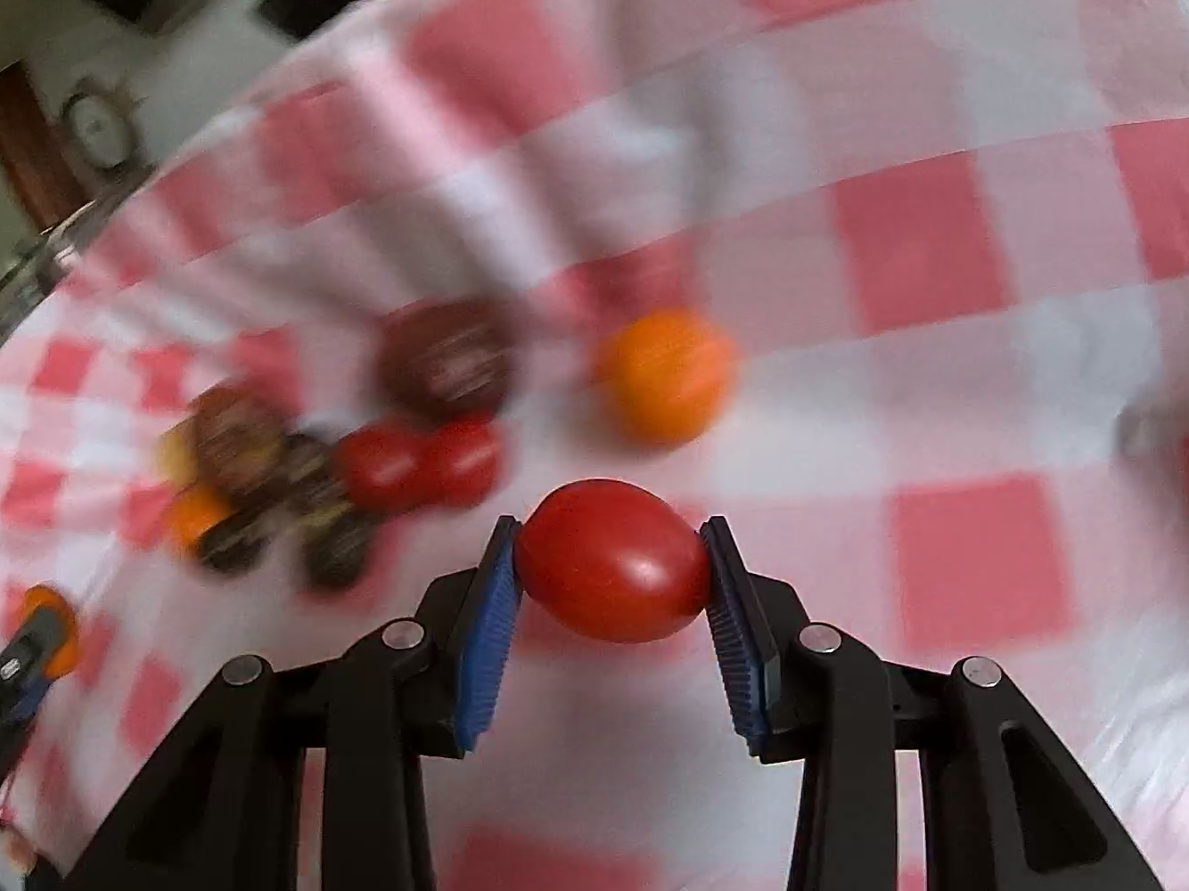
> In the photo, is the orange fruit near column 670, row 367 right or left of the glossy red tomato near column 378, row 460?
right
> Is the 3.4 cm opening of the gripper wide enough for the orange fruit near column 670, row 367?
no
